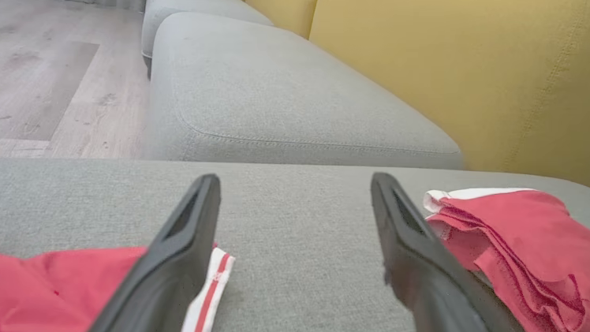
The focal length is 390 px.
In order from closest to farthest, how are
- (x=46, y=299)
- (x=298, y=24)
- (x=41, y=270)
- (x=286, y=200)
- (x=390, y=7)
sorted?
1. (x=46, y=299)
2. (x=41, y=270)
3. (x=286, y=200)
4. (x=390, y=7)
5. (x=298, y=24)

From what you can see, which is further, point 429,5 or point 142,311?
point 429,5

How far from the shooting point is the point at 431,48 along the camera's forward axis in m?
0.902

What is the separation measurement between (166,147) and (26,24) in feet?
7.064

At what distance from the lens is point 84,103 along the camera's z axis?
1.318 meters

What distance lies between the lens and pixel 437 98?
0.871 metres

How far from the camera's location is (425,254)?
7.7 centimetres

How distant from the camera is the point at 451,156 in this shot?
2.328ft

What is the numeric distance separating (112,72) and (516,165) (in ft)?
5.139

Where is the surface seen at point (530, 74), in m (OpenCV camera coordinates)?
(0.419, -0.163, 0.675)

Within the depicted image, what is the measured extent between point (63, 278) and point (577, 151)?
854 millimetres

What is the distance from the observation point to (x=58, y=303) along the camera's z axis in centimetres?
17.0

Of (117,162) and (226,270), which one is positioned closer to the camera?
(226,270)

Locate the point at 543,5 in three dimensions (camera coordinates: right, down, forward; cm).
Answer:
(44.3, -28.7, 66.9)

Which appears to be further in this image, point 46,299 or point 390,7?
point 390,7

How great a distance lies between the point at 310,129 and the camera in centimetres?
60.8

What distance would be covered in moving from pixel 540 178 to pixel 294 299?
529mm

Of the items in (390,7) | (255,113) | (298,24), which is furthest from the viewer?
(298,24)

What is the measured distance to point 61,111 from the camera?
48.36 inches

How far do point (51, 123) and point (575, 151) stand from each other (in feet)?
4.410

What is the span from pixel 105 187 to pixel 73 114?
1091mm

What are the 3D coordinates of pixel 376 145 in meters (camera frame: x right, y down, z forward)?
(0.135, -0.034, 0.638)

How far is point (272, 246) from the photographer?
10.65 inches
